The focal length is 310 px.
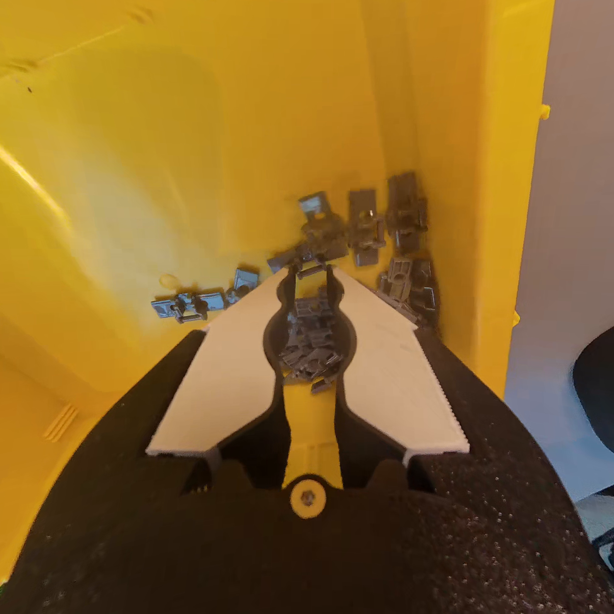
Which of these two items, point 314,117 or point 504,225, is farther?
point 314,117

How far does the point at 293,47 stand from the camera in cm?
10.6

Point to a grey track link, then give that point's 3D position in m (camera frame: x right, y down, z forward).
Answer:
[309, 271], at (0.002, -0.018, 0.153)

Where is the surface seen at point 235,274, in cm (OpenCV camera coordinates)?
(-3.6, -1.7, 15.9)

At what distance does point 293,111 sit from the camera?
0.388 ft

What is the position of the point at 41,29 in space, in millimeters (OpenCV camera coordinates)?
(-75, -79, 90)

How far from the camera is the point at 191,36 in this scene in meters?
0.105

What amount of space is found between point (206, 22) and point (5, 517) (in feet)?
0.883

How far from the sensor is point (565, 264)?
161 millimetres

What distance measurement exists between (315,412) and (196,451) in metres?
0.130

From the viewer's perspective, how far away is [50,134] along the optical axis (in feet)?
0.405

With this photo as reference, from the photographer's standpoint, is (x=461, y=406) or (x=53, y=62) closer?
(x=461, y=406)

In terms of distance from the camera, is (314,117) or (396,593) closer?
(396,593)

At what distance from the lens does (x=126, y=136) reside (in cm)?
12.4

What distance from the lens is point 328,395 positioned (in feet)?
0.628

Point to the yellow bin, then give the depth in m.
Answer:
[107,131], 0.123 m

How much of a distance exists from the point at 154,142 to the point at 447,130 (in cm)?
11.0

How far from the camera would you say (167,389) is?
7.8 cm

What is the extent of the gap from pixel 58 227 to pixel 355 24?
0.491 feet
